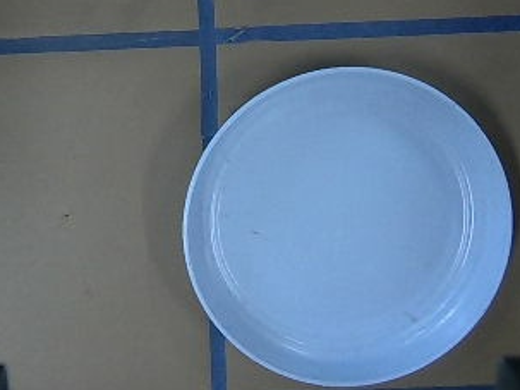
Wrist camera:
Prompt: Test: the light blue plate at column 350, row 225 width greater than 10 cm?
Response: yep

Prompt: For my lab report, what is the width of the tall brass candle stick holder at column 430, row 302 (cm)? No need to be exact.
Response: not in frame

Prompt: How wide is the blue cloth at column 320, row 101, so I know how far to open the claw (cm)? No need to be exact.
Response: not in the image

